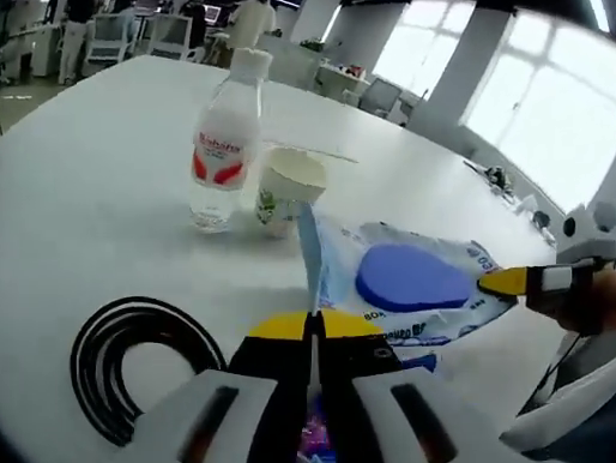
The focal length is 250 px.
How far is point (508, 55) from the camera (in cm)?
182.6
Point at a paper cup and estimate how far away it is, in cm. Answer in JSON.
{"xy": [291, 182], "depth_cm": 22.8}
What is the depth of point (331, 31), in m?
5.72
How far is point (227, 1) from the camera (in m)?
2.32
